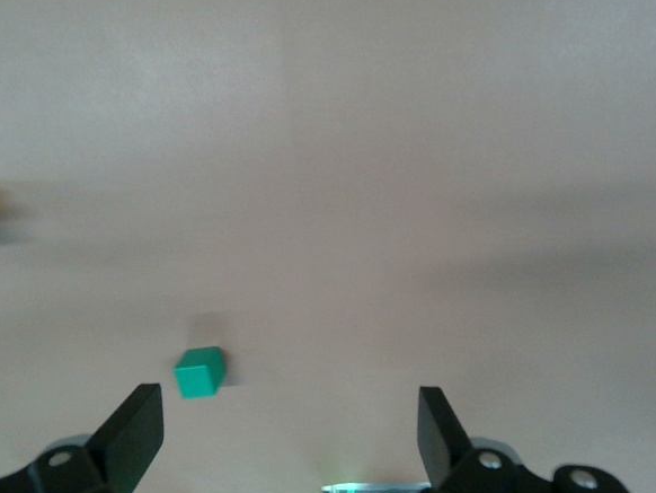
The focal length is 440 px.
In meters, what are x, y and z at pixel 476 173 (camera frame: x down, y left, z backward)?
(-0.088, -0.178, -0.523)

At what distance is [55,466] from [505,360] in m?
0.58

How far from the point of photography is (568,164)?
0.51 metres

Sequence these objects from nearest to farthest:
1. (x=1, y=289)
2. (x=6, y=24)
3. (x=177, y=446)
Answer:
(x=6, y=24)
(x=1, y=289)
(x=177, y=446)

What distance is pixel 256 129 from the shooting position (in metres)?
0.53

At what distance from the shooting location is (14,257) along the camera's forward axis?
0.60 m

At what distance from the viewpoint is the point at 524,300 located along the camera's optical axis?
0.56 metres

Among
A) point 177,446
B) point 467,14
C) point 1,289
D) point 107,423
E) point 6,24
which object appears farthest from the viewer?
point 177,446

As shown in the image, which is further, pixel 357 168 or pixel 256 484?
pixel 256 484

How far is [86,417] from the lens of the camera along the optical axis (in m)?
0.67

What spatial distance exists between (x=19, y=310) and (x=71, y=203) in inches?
7.50

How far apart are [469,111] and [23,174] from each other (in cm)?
57.2

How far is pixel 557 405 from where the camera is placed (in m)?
0.60

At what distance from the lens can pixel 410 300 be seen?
576mm

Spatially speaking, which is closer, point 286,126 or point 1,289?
point 286,126

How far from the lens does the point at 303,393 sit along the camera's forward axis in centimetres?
62.9

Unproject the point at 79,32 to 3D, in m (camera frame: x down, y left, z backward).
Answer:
(-0.255, 0.296, -0.507)

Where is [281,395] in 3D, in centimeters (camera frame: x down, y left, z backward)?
(21.5, 6.8, -63.2)

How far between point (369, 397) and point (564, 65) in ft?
1.59

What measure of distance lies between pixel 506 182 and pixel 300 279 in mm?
284

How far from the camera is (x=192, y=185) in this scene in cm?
55.3

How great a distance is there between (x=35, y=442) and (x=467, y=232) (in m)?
0.74

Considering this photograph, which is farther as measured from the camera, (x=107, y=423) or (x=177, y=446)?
(x=177, y=446)
